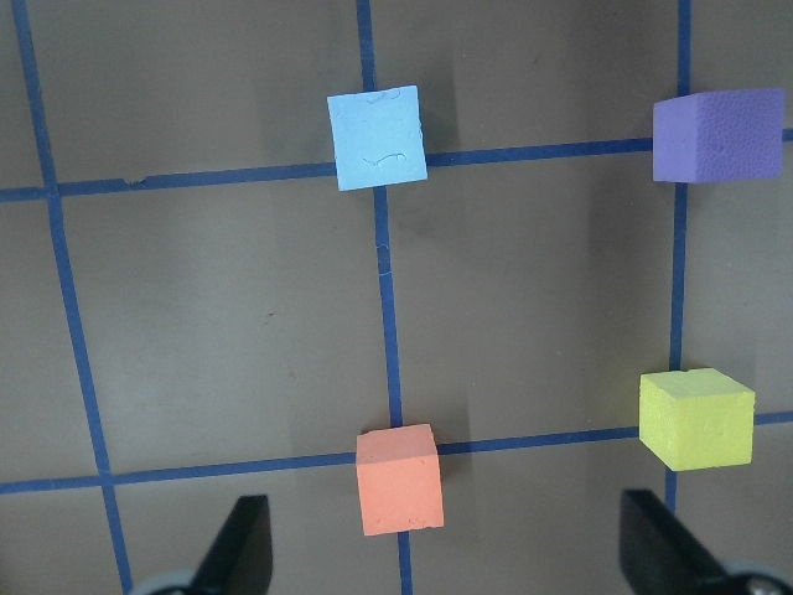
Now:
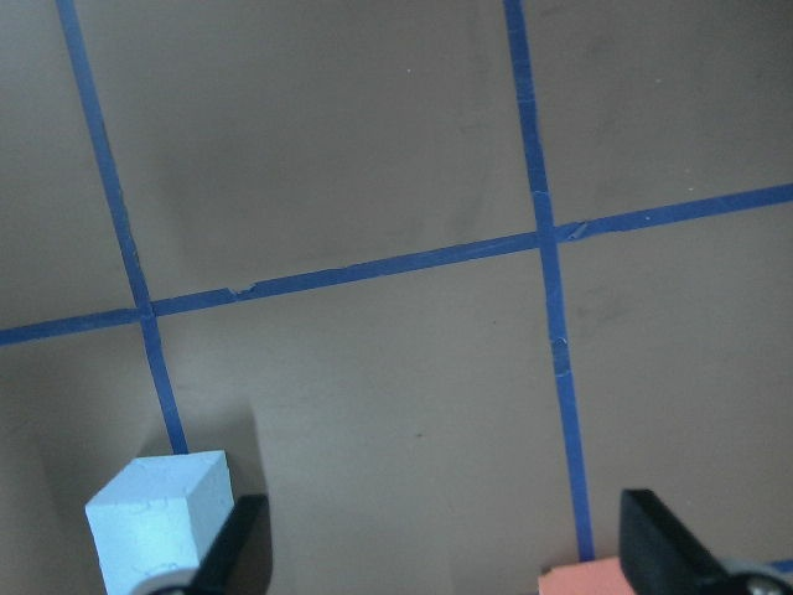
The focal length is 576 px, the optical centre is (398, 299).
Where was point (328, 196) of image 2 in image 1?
[211, 113]
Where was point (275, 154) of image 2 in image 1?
[170, 74]
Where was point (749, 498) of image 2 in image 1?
[518, 383]
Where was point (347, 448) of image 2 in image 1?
[212, 320]
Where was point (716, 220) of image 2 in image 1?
[502, 165]
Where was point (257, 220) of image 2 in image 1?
[151, 125]
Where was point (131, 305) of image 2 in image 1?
[40, 185]
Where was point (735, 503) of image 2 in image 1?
[508, 386]
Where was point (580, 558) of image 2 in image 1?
[391, 424]
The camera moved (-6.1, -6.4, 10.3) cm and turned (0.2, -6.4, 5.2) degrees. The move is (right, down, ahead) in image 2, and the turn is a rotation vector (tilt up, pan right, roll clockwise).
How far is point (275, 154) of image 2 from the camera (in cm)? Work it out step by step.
Same point in image 1: (170, 74)
Lens distortion: small
Corrected for the turn = (170, 74) rotated by (-0.2, 6.4, -5.2) degrees = (223, 103)
Parallax in x = 223 - 275 = -52 px
Pixels from centre = 223 - 398 = -175 px
Depth = (focal length * move right - pixels from centre * move ahead) / parallax = (576 * (-6.1) - (-175) * 10.3) / (-52) = (-3513.6 - (-1802.5)) / (-52) = -1711.1 / (-52) = 32.9 cm
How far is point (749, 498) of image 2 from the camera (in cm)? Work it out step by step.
Same point in image 1: (518, 383)
Lens distortion: small
Corrected for the turn = (518, 383) rotated by (-0.2, 6.4, -5.2) degrees = (595, 373)
Parallax in x = 595 - 749 = -154 px
Pixels from centre = 595 - 398 = 197 px
Depth = (focal length * move right - pixels from centre * move ahead) / parallax = (576 * (-6.1) - 197 * 10.3) / (-154) = (-3513.6 - 2029.1) / (-154) = -5542.7 / (-154) = 36.0 cm
